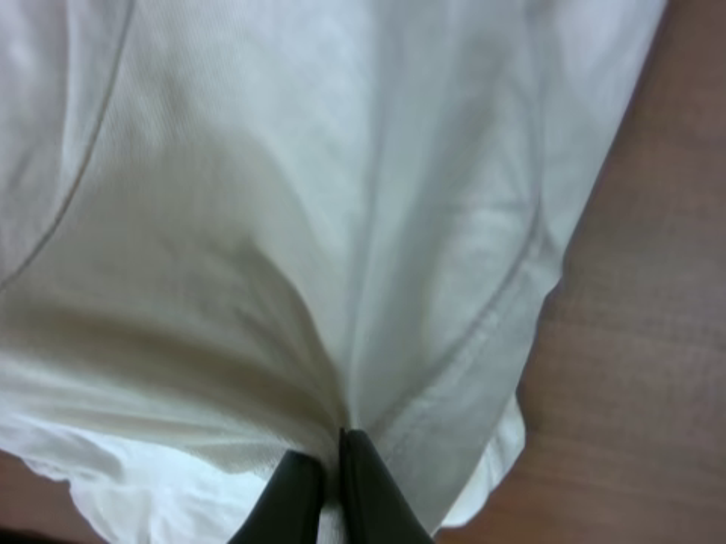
The depth of pixel (136, 105) is 160 mm.
The depth of pixel (578, 280) is 178 mm.
Of pixel (489, 516) and pixel (533, 80), the lower depth value goes to pixel (533, 80).
Pixel (533, 80) lies at a distance from pixel (578, 284) of about 77 mm.
